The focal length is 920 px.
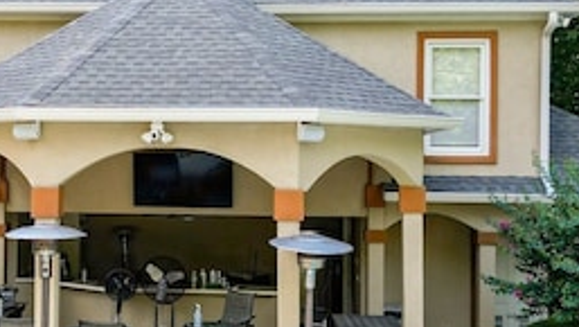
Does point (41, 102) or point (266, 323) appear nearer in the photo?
point (41, 102)

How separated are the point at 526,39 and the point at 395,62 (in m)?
1.87

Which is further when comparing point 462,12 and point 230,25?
point 462,12

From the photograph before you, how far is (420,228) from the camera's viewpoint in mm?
10955

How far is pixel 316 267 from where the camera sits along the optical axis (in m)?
9.16

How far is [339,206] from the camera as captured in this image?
508 inches

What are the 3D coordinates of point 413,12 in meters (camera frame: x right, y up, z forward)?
(1.68, 2.09, 13.02)

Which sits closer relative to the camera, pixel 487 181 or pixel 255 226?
pixel 487 181

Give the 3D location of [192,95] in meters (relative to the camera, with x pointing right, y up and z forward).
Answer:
(-0.98, 0.68, 9.17)

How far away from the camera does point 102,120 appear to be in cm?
903

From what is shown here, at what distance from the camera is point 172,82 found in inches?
369

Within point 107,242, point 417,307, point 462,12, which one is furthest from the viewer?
point 107,242

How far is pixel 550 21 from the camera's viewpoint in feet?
43.2

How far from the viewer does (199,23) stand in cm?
1046

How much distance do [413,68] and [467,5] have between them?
1.13 metres

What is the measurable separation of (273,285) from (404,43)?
4.21m

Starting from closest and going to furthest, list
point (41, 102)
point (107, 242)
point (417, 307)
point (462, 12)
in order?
1. point (41, 102)
2. point (417, 307)
3. point (462, 12)
4. point (107, 242)

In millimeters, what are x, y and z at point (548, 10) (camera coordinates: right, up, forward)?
(3503, 2107, 13155)

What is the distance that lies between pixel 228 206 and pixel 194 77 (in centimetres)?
333

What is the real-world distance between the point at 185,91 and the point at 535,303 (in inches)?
193

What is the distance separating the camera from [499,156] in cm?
1363

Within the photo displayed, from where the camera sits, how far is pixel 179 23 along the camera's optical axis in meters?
10.5

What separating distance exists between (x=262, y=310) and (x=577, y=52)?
11.2 m
